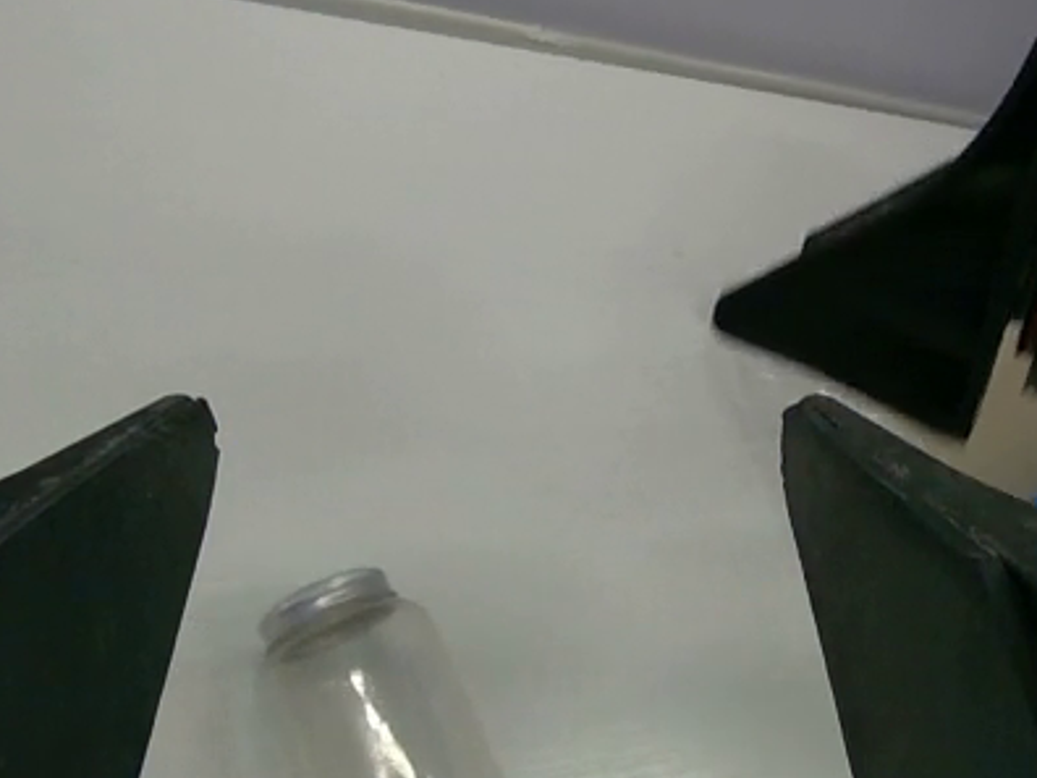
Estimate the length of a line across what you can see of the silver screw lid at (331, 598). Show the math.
True size ~ 5.1 cm
Endpoints: (260, 627), (386, 576)
Size in the image = sqrt((386 - 260)**2 + (627 - 576)**2) = 136 px
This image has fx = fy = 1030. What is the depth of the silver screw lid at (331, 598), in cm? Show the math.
Distance from the camera = focal length * true size / size in the image = 1030 * 5.1 / 136 = 38.6 cm
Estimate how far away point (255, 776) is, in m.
0.389
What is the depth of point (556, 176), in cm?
68.2
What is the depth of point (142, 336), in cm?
48.9
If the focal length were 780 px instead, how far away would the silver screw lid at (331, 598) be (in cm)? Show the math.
Distance from the camera = focal length * true size / size in the image = 780 * 5.1 / 136 = 29.2 cm
